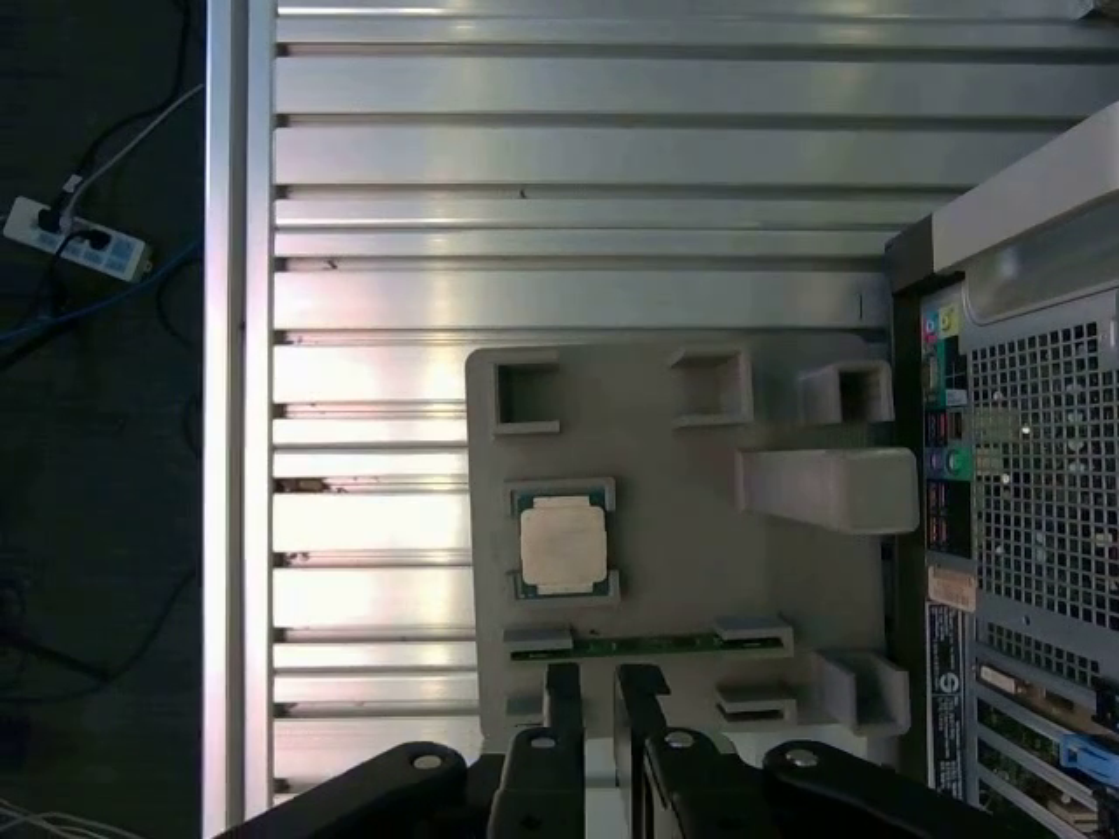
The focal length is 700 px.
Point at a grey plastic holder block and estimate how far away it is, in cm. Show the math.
Location: (841, 490)
Endpoints: (827, 449), (829, 529)
Apparent span = √((829 - 827)² + (529 - 449)²) = 80 px
Actual span ≈ 2.8 cm
Depth = focal length × actual span / apparent span = 700 × 2.8 / 80 = 24.5 cm
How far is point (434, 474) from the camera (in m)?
0.369
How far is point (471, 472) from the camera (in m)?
0.363
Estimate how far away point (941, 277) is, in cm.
32.9
